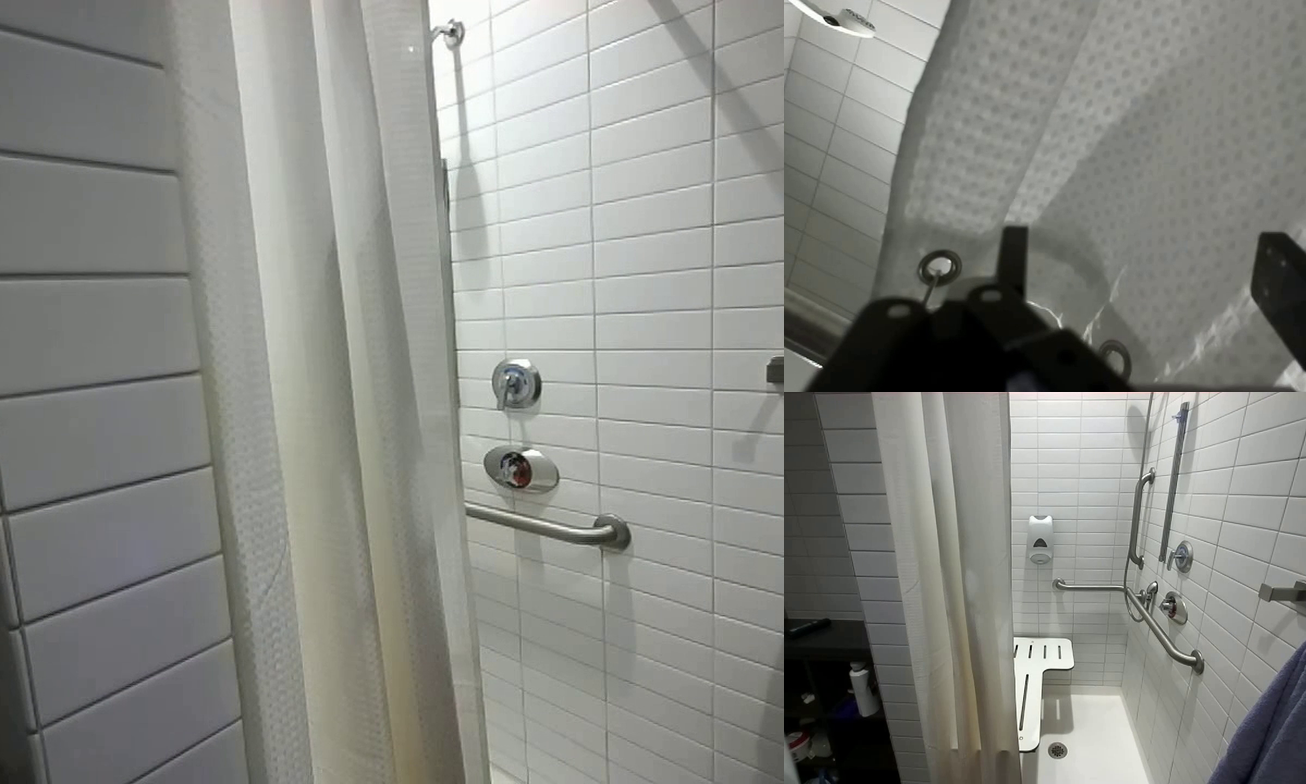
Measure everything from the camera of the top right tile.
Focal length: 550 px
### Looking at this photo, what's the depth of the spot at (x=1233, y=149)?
21.5 cm.

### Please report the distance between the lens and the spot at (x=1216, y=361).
22.1 cm.

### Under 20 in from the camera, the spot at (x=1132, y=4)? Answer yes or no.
yes

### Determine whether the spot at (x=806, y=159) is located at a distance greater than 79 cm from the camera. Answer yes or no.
yes

